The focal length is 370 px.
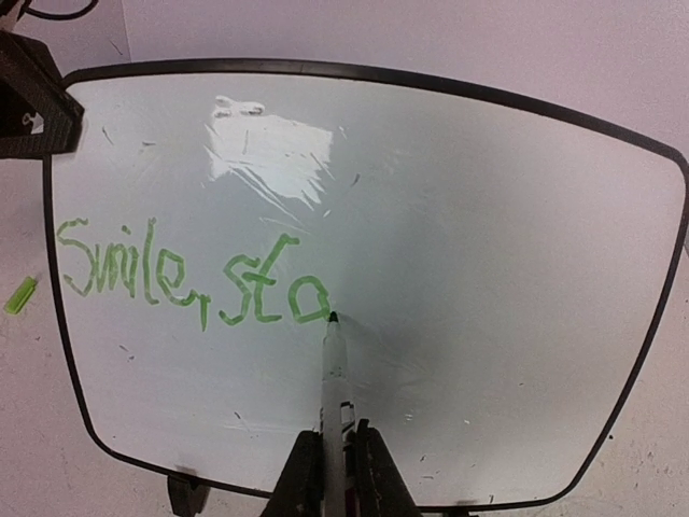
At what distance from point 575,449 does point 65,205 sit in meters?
0.282

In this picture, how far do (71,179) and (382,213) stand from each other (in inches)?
5.12

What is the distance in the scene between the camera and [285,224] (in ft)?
0.423

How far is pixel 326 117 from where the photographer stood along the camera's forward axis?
118 mm

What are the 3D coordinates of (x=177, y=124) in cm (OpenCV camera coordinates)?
(-5.8, -5.0, 12.1)

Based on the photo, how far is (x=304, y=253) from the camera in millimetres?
132

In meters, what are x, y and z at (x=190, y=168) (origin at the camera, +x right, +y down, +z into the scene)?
(-0.053, -0.034, 0.125)

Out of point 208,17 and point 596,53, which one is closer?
point 596,53

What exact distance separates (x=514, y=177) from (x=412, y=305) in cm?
6.0

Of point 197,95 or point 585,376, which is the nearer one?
point 197,95

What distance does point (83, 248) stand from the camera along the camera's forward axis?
0.137 m

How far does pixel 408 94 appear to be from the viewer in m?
0.114

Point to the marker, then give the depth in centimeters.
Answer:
[332, 367], 11.7 centimeters

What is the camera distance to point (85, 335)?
15.0cm

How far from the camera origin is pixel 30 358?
232 millimetres

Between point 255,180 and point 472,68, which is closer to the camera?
point 255,180

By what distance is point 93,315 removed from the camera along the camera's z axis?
0.480 ft

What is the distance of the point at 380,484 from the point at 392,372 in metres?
0.078
